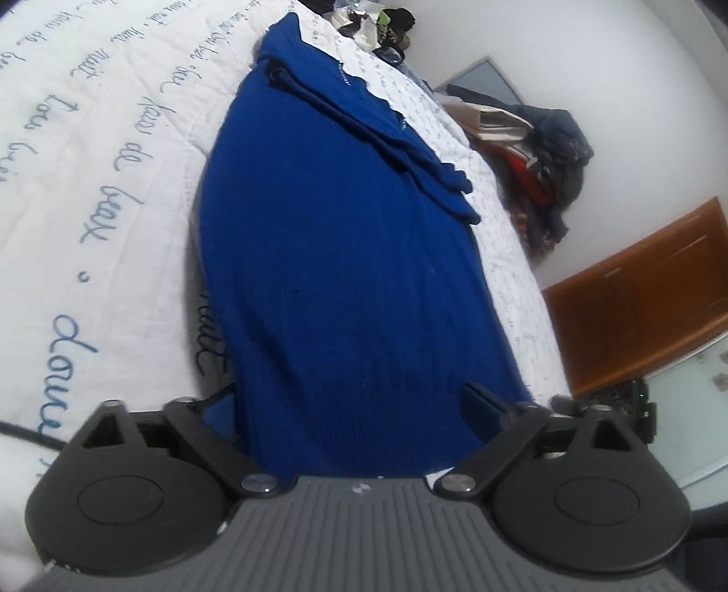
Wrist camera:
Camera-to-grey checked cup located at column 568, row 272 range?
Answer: I don't see a grey checked cup.
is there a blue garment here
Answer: yes
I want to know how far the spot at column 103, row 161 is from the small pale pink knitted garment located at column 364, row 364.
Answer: This image doesn't seem to have a small pale pink knitted garment in it.
